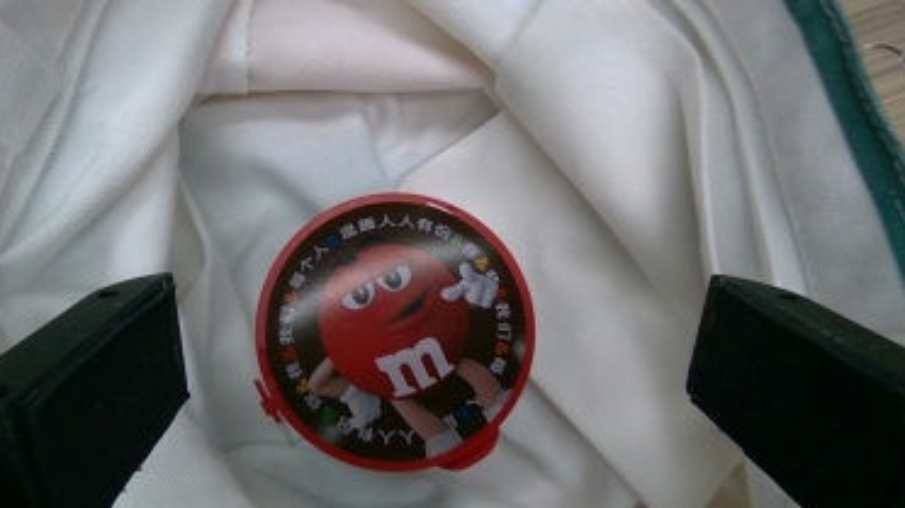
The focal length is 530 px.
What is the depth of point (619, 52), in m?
0.177
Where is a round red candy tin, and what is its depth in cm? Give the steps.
Position in the image: (395, 326)
Opposite edges: (394, 193), (394, 470)
Size in the image = 470 - 193 = 277 px
True size ≈ 6.3 cm
Distance = focal length * true size / size in the image = 530 * 6.3 / 277 = 12.1 cm
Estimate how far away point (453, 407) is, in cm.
11.7
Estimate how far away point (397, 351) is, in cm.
11.8
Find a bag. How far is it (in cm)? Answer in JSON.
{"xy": [135, 134], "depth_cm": 15.4}
